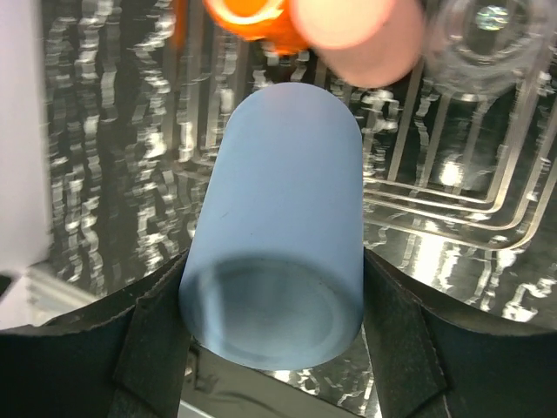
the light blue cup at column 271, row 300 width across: 5.8 cm
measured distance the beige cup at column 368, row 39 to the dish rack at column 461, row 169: 19.0 cm
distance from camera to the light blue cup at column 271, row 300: 10.3 cm
